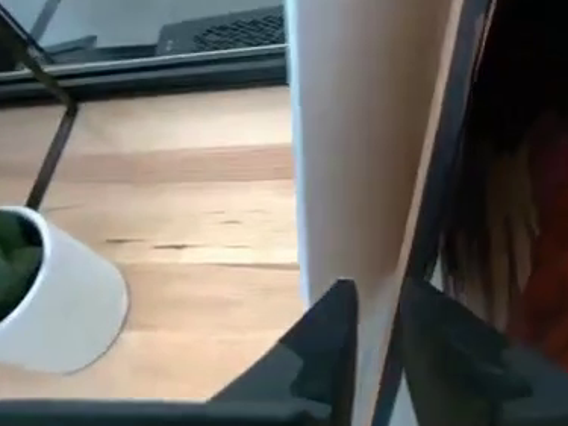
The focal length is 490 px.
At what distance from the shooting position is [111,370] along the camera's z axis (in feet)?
0.974

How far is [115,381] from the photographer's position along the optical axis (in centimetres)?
29.3

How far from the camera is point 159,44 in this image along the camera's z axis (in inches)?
33.74

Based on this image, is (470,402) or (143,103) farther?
(143,103)

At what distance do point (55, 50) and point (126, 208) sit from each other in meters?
1.887

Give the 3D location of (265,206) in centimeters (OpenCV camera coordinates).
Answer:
(-1.1, -0.4, 32.0)

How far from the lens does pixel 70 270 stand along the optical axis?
0.268 metres

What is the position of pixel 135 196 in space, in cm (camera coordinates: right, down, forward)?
(-10.2, -1.2, 35.5)

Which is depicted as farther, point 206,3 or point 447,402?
point 206,3

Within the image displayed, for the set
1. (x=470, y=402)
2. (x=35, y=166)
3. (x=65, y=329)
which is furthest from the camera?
(x=35, y=166)

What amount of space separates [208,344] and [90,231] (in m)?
0.127

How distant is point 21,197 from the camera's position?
38.5cm

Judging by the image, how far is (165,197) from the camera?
1.137 feet

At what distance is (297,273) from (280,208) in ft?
0.154

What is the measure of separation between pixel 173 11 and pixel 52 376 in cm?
181.0

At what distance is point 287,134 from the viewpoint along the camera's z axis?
34.4cm

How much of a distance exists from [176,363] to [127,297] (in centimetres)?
5.5

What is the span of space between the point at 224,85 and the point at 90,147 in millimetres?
114

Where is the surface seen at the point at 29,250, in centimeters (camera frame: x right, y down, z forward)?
(-12.6, 1.9, 25.6)

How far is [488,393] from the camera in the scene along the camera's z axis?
0.059 meters

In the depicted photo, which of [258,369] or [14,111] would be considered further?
[14,111]

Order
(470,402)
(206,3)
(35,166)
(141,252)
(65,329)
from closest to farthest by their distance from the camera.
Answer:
(470,402)
(65,329)
(141,252)
(35,166)
(206,3)

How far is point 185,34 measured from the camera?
0.851m
